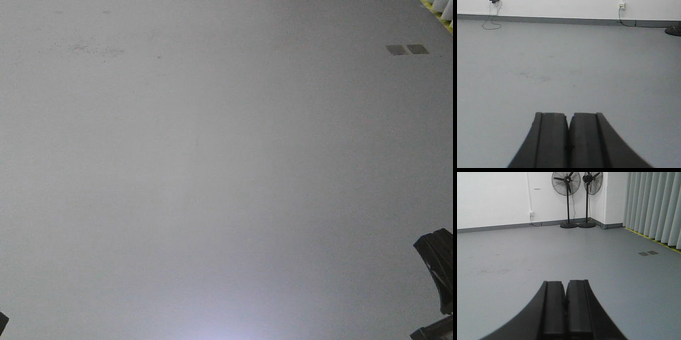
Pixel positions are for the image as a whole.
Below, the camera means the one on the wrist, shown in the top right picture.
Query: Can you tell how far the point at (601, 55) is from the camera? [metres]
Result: about 2.77 m
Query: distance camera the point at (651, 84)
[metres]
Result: about 2.15 m
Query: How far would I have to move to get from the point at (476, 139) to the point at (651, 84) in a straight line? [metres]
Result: about 1.36 m
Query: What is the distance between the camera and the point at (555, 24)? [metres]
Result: about 4.06 m
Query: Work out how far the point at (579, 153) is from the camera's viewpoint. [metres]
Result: about 0.11 m
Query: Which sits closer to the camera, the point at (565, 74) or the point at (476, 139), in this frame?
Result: the point at (476, 139)
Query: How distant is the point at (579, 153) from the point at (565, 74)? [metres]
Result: about 2.25 m
